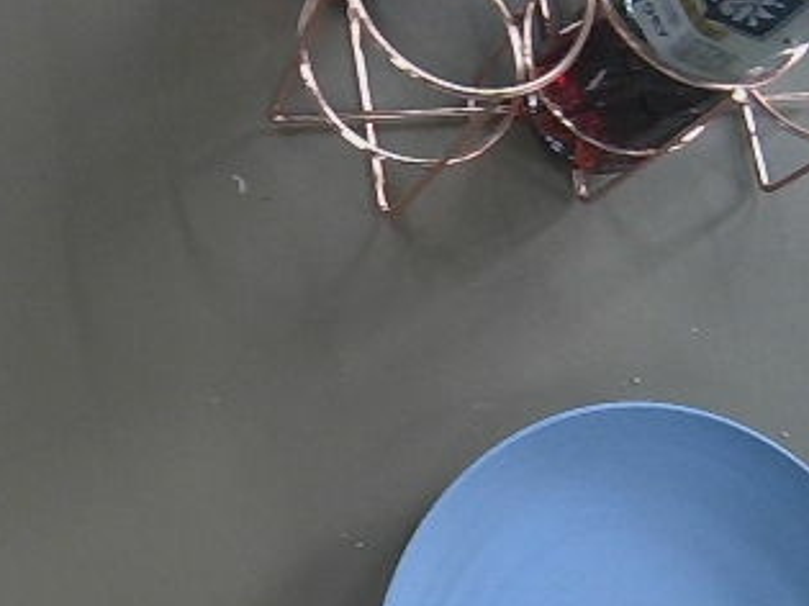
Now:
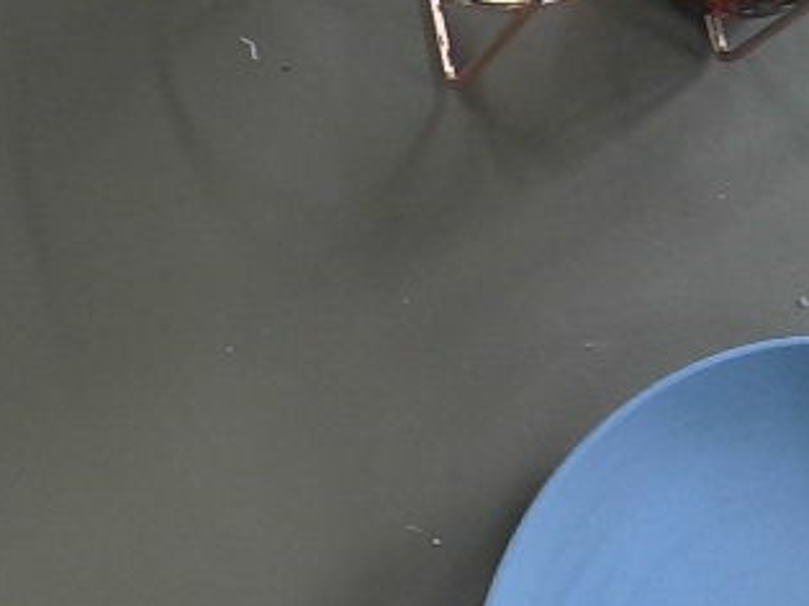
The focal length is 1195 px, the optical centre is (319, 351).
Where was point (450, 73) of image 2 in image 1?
[384, 206]
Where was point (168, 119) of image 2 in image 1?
[178, 230]
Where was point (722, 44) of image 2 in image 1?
[583, 191]
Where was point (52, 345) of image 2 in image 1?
[89, 389]
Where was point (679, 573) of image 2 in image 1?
[537, 574]
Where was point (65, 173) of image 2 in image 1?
[103, 266]
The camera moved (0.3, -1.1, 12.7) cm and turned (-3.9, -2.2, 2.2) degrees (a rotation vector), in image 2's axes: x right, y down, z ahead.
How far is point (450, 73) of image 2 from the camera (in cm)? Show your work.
Match in image 1: (384, 206)
Lens distortion: small
Corrected for the turn = (384, 206) rotated by (3.9, 2.2, -2.2) degrees = (424, 119)
Shift in y = 119 - 73 = 46 px
Pixels from centre = 119 - 351 = -232 px
Depth = (focal length * move down - pixels from centre * move ahead) / shift = (1195 * (-1.1) - (-232) * 12.7) / 46 = (-1314.5 - (-2946.4)) / 46 = 1631.9 / 46 = 35.5 cm
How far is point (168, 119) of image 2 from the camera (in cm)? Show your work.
Match in image 1: (178, 230)
Lens distortion: small
Corrected for the turn = (178, 230) rotated by (3.9, 2.2, -2.2) degrees = (217, 152)
Shift in x = 217 - 168 = 49 px
Pixels from centre = 217 - 319 = -102 px
Depth = (focal length * move right - pixels from centre * move ahead) / shift = (1195 * 0.3 - (-102) * 12.7) / 49 = (358.5 - (-1295.4)) / 49 = 1653.9 / 49 = 33.8 cm
